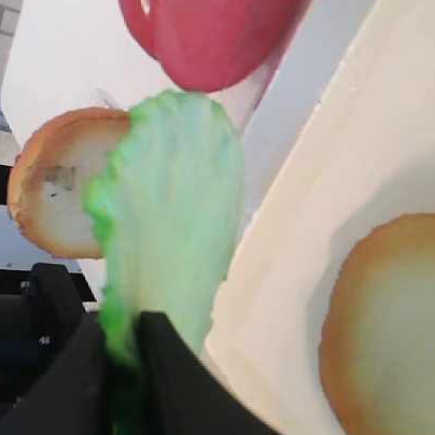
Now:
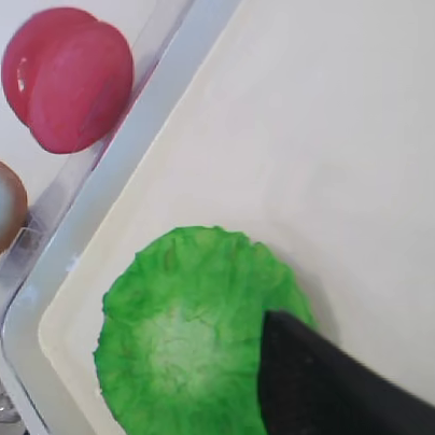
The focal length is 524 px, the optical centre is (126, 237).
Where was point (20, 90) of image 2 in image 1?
[146, 13]
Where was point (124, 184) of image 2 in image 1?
[303, 123]
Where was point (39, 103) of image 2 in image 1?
[169, 24]
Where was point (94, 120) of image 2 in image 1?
[252, 35]
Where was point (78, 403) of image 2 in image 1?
hidden
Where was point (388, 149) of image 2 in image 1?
out of view
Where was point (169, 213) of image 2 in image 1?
[380, 160]
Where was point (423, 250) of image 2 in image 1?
out of view
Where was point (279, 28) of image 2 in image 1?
out of view
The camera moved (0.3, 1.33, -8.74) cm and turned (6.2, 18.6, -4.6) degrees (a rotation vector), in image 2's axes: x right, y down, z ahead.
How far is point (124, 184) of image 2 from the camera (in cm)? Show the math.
Same point in image 1: (303, 123)
Lens distortion: small
Without the rotation = (303, 123) rotated by (-6.2, -18.6, 4.6) degrees = (131, 193)
Shift in y = 193 - 184 = 9 px, too small to triangulate
Depth by eye ≈ 34.5 cm
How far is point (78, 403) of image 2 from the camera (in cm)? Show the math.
Same point in image 1: hidden, so can't triangulate
Depth by eye ≈ 33.4 cm
